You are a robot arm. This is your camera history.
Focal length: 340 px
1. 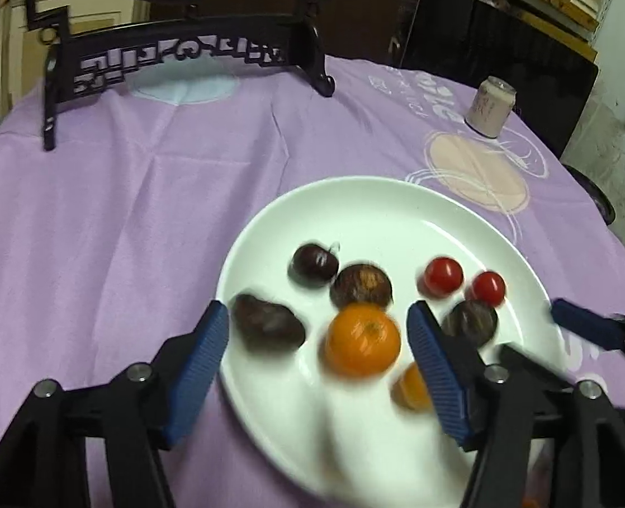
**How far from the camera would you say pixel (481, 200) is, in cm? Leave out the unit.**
36.0

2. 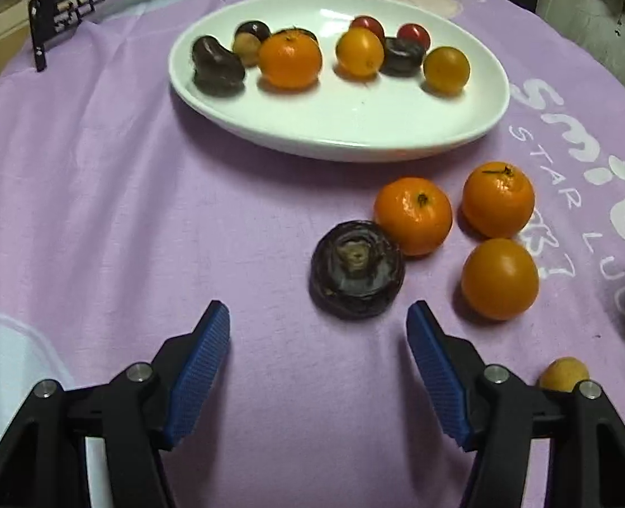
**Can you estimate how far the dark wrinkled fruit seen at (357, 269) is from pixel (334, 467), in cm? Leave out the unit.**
7.8

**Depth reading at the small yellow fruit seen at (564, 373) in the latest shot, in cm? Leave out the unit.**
10.9

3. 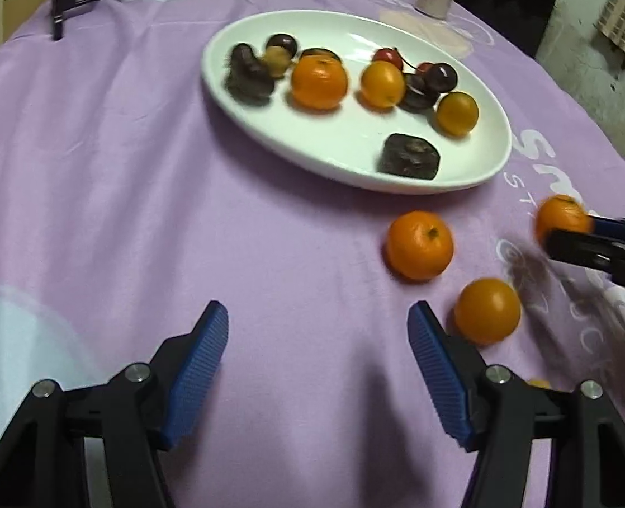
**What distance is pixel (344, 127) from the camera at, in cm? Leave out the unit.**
23.3

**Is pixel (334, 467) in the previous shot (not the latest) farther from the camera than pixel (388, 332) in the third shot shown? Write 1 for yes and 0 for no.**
0

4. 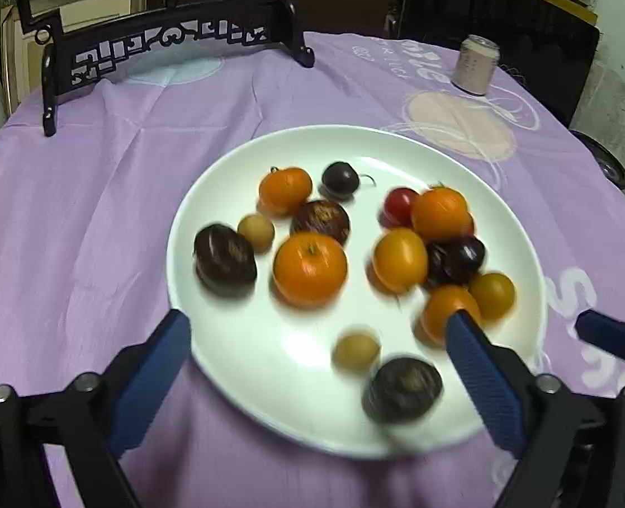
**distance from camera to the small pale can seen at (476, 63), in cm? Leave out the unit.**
42.3

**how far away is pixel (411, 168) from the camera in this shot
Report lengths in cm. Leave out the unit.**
28.6

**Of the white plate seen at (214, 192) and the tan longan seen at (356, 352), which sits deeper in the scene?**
white plate

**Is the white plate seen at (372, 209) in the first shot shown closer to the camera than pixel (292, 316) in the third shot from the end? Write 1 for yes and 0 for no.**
0

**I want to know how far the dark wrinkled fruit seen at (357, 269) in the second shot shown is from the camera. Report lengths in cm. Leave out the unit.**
13.4

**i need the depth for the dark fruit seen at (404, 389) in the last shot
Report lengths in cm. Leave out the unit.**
16.2

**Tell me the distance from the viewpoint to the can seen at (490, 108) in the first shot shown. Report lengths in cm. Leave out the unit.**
44.6

